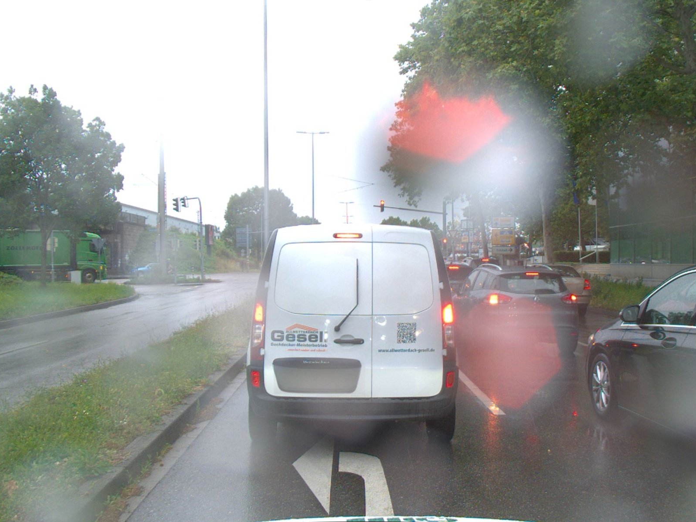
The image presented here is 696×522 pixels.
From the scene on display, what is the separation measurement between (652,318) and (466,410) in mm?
1995

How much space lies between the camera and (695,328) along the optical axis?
5277mm

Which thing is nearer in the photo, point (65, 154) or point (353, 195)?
point (353, 195)

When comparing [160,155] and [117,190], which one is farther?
[160,155]

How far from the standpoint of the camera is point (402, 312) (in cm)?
549

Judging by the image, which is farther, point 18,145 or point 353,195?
point 18,145

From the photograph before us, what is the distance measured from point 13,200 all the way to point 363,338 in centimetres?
3315

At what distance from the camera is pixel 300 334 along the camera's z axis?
546 cm

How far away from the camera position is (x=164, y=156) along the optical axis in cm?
5267

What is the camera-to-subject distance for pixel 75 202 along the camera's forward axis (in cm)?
3056

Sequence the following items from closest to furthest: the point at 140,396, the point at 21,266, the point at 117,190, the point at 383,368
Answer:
1. the point at 383,368
2. the point at 140,396
3. the point at 117,190
4. the point at 21,266

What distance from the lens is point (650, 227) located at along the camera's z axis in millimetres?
42502

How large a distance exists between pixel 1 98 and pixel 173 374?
95.3 feet

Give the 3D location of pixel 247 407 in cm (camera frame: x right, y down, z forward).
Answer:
(-77, 108, 543)

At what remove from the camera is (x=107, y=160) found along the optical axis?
3222 centimetres

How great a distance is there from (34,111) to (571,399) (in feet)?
90.7

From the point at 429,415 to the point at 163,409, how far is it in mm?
2447

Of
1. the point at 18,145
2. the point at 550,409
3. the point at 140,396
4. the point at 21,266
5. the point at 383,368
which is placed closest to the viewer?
the point at 383,368

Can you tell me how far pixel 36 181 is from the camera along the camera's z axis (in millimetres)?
34834

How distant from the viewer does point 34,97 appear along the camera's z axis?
31.8 metres

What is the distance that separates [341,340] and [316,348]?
211 mm

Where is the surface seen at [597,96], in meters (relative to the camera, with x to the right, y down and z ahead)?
(7.83, -4.91, 21.85)

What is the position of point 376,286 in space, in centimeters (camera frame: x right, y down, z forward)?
(22, 19, 549)
